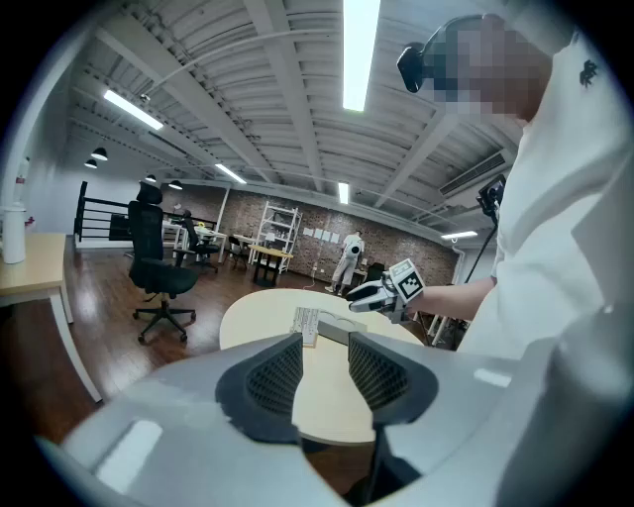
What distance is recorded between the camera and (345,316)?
2.760 ft

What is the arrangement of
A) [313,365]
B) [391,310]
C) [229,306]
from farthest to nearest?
[229,306], [313,365], [391,310]

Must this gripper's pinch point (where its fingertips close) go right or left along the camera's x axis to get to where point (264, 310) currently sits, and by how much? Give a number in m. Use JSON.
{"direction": "left", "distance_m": 0.270}

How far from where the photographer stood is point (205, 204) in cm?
459.3

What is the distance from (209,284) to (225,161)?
4.010m

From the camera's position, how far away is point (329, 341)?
0.553m

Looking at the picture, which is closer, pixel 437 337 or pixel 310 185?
pixel 437 337

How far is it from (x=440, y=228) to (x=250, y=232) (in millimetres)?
6078

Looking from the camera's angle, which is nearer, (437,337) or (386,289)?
(386,289)

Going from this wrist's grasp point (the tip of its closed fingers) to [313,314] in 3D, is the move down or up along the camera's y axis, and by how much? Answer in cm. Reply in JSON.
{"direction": "down", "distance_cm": 15.7}

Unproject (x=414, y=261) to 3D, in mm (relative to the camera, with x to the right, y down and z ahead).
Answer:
(2950, 173, 4221)

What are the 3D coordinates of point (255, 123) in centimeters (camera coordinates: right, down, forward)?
(-115.1, -237.4, 202.1)

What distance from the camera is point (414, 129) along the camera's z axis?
1.420m

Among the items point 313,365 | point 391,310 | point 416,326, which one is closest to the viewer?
point 391,310

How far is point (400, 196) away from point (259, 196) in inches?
165.65

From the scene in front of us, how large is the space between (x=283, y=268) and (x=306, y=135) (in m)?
3.413

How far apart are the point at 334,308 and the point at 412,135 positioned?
2.412 meters

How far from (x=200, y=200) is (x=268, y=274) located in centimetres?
420.1

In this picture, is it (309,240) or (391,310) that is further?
(309,240)

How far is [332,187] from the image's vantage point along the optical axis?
158.19 inches

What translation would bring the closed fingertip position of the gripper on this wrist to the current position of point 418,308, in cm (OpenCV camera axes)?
(24.6, 8.1, 22.5)

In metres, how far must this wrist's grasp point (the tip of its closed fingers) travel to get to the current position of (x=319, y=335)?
0.539

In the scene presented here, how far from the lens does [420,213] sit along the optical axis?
11.872ft

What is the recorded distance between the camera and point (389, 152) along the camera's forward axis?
204.2 centimetres

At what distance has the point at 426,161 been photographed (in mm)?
1894

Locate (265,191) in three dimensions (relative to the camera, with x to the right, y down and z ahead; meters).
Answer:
(-1.720, -2.077, 4.422)

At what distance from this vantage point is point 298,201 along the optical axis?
4.464 metres
